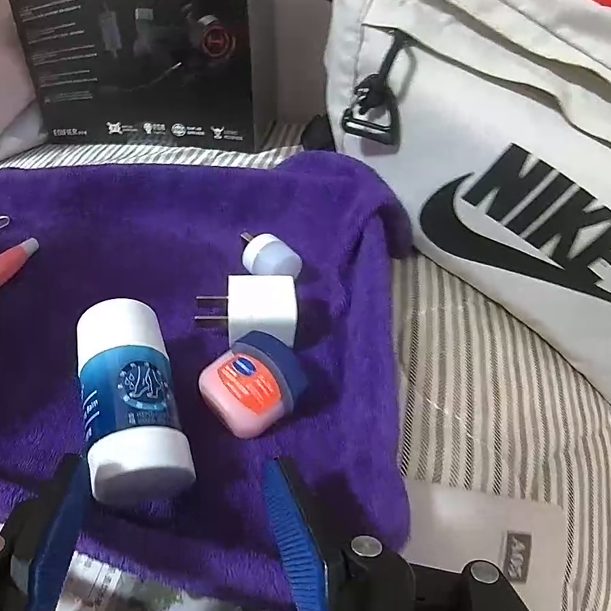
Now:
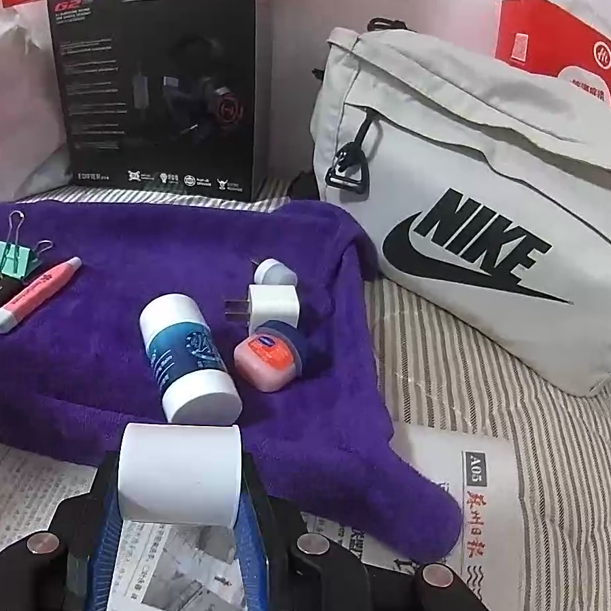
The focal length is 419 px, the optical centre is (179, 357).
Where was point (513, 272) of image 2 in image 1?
[592, 268]
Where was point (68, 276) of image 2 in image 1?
[19, 264]
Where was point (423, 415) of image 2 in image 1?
[459, 468]
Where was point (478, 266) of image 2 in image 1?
[547, 255]
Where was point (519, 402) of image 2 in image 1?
[580, 439]
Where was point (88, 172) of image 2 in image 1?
[63, 128]
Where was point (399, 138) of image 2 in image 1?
[440, 72]
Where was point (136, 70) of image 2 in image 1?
[102, 6]
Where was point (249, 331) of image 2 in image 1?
[227, 343]
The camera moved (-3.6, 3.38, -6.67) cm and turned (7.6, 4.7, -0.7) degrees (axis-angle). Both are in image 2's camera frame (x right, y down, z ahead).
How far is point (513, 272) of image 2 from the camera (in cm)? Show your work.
In image 1: (592, 268)
Lens distortion: too large to triangulate
Depth ≈ 20.5 cm
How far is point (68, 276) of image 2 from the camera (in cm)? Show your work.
In image 1: (19, 264)
Lens distortion: too large to triangulate
Depth ≈ 30.5 cm
